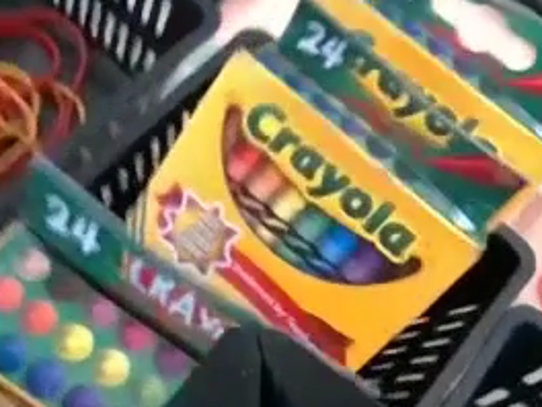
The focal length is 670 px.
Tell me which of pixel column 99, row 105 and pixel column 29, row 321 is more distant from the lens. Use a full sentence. Given pixel column 99, row 105 and pixel column 29, row 321, the farther one from the lens is pixel column 99, row 105.
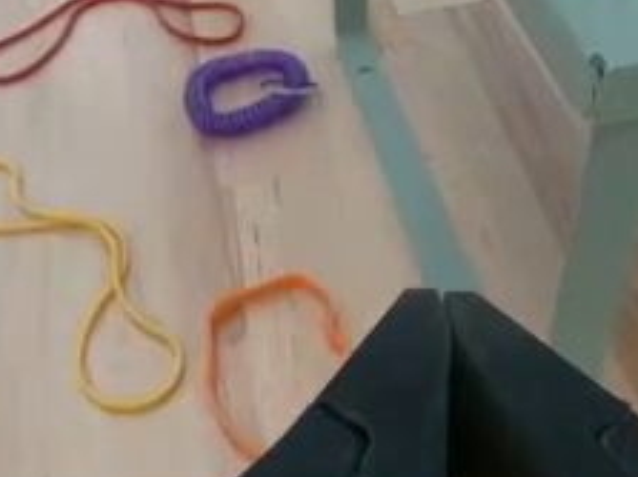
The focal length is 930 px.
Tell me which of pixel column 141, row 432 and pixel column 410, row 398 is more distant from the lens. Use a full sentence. Given pixel column 141, row 432 and pixel column 410, row 398, the farther one from the lens is pixel column 141, row 432.
